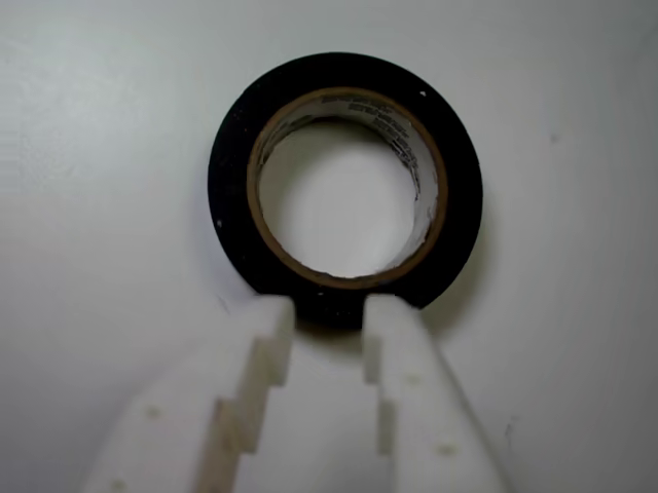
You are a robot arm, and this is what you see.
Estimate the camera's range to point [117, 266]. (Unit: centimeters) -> 16.8 centimeters
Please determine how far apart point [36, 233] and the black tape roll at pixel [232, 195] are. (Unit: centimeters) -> 13.9 centimeters
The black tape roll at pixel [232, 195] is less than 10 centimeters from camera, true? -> No
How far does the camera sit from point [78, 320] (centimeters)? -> 16.3 centimeters
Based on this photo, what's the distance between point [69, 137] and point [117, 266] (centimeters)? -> 10.1 centimeters
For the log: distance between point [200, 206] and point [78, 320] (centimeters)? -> 10.6 centimeters
